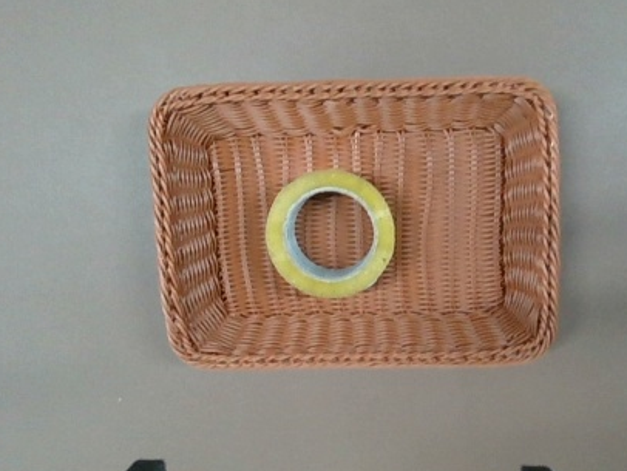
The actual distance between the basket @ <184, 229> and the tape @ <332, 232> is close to 135 millimetres.
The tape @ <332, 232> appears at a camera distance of 574 millimetres.
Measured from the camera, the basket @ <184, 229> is 554 millimetres away.
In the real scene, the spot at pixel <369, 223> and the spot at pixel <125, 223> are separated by 235 millimetres, point to point.
